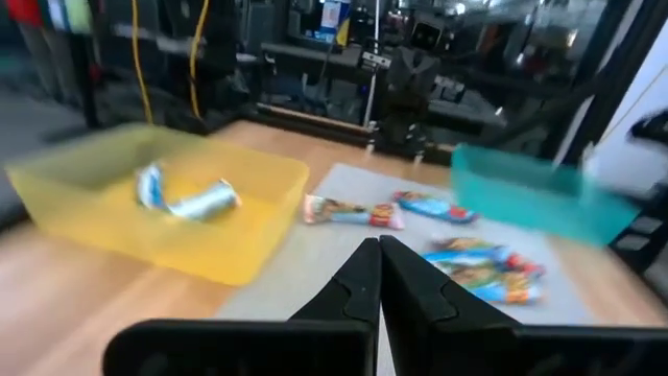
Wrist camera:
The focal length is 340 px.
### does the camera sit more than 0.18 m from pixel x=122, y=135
Yep

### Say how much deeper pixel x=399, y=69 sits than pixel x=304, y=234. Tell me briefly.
Pixel x=399, y=69 sits 0.12 m further back.

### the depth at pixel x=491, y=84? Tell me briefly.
Looks like 3.16 m.

